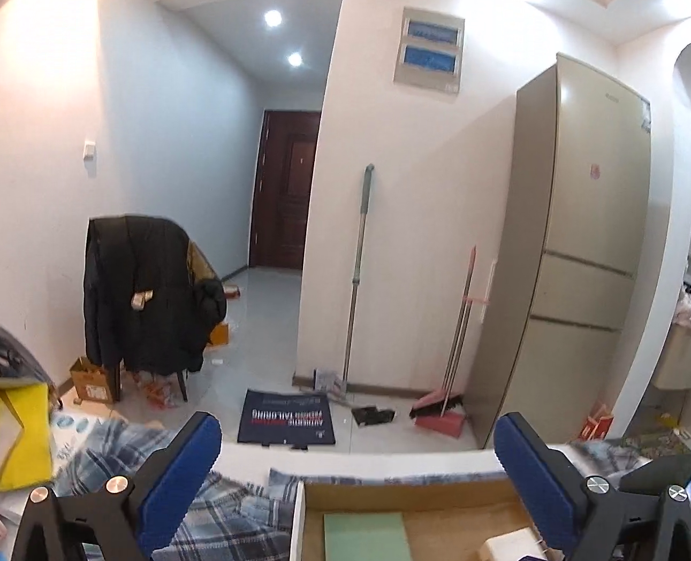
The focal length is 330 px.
Input: Checking: how far is the white bench seen at 385,462 from my camera right now? I need it in centimetres.
Output: about 31.9 centimetres
Input: Compared with pixel 485,136, is pixel 141,245 closer to the camera? Yes or no?
Output: yes
Input: camera to pixel 120,314 distance pls
I need it in centimetres.
Output: about 110.3 centimetres
Input: Along the viewing direction, how far away is pixel 156,118? I need it in centimetres.
Output: about 182.6 centimetres
